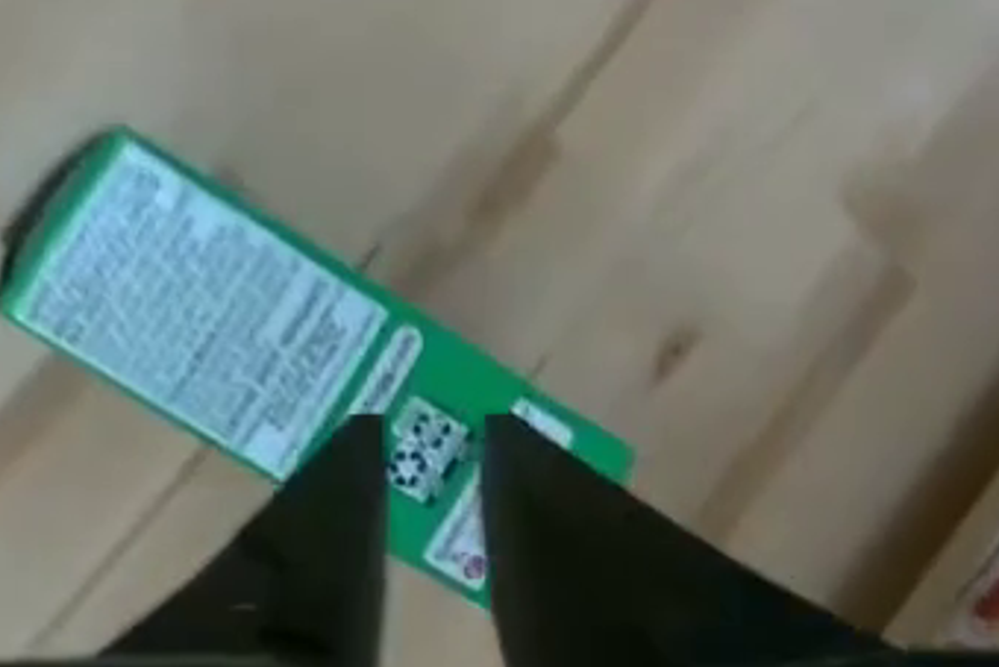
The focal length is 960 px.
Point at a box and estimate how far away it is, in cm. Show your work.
Position in the image: (163, 280)
Edges: (251, 466), (367, 279)
Apparent span = √((367 - 251)² + (466 - 279)²) = 220 px
Actual span ≈ 4.0 cm
Distance = focal length × actual span / apparent span = 960 × 4.0 / 220 = 17.5 cm
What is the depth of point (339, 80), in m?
0.248
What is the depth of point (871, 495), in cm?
28.1
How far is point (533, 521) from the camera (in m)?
0.082
